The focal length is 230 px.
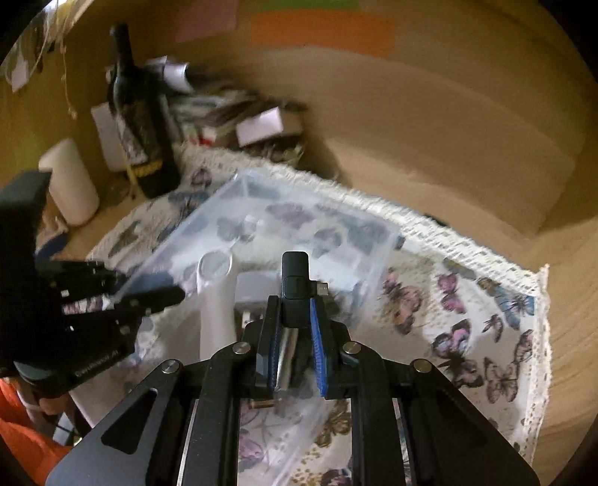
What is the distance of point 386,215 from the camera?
27.0cm

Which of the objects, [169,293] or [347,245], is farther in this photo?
[347,245]

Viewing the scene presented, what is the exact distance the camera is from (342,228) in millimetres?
264

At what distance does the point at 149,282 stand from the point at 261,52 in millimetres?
343

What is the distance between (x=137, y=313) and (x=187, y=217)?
0.579ft

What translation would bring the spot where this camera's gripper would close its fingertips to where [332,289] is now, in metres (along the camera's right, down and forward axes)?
(0.038, 0.004, 0.093)

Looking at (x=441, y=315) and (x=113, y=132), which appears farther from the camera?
(x=113, y=132)

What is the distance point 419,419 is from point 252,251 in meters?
0.224

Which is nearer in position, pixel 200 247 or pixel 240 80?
pixel 200 247

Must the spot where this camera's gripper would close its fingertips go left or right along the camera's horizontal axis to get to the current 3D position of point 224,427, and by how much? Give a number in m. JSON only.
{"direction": "left", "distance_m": 0.018}

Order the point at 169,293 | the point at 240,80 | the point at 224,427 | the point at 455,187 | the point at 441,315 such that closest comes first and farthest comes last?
1. the point at 224,427
2. the point at 169,293
3. the point at 441,315
4. the point at 455,187
5. the point at 240,80

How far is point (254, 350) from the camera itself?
0.264 feet

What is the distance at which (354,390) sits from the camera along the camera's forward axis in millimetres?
64

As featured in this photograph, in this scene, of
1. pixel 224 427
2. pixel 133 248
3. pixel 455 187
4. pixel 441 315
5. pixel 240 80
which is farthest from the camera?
pixel 240 80

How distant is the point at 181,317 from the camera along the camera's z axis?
0.196 meters

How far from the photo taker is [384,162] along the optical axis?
305 millimetres

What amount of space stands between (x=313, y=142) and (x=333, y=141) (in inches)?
1.34

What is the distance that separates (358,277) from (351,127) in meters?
0.214

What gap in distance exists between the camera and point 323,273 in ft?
0.765

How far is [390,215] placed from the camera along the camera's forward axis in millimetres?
268

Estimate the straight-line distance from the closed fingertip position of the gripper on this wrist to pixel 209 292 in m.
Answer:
0.085

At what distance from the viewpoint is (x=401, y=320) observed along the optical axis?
0.201 meters

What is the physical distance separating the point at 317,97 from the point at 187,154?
214 millimetres

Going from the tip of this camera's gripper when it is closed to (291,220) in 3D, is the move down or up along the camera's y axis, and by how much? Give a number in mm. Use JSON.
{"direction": "up", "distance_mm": 70}

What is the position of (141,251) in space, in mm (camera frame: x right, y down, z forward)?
(-187, 4, 242)

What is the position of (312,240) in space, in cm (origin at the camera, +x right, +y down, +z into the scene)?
(2.1, -0.9, 25.9)

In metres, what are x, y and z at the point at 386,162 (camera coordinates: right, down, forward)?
(0.137, -0.126, 0.304)
